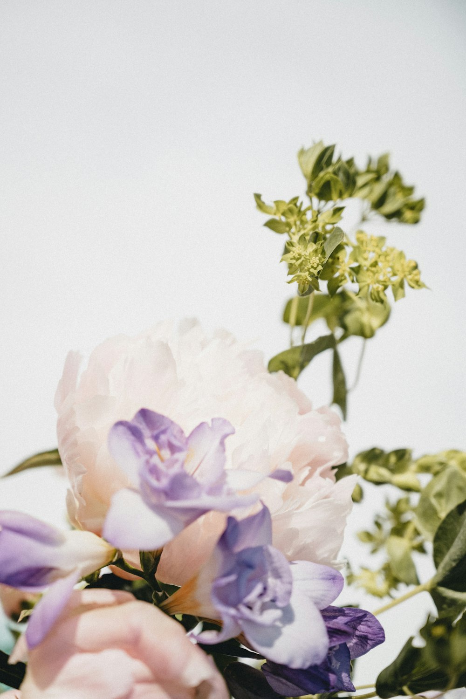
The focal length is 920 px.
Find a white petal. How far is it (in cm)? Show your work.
Position in the image: (291, 635)
Opposite edges: (248, 640), (326, 630)
Span in pixels = √((326 - 248)² + (640 - 630)²) = 79 px
Actual span ≈ 2.7 cm
Depth = focal length · actual span / span in pixels = 920 · 2.7 / 79 = 31.4 cm
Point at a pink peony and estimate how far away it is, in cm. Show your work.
Position in the image: (189, 402)
Opposite edges: (64, 377), (351, 499)
Span in pixels = √((351 - 64)² + (499 - 377)²) = 312 px
Actual span ≈ 12.5 cm
Depth = focal length · actual span / span in pixels = 920 · 12.5 / 312 = 36.9 cm
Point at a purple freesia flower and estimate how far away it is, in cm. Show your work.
Position in the image: (170, 479)
Opposite edges: (107, 513), (286, 471)
Span in pixels = √((286 - 107)² + (513 - 471)²) = 184 px
Actual span ≈ 6.2 cm
Depth = focal length · actual span / span in pixels = 920 · 6.2 / 184 = 31.0 cm
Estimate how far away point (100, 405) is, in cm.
35.4
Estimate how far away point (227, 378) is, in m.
0.389
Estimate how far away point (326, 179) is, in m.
0.479
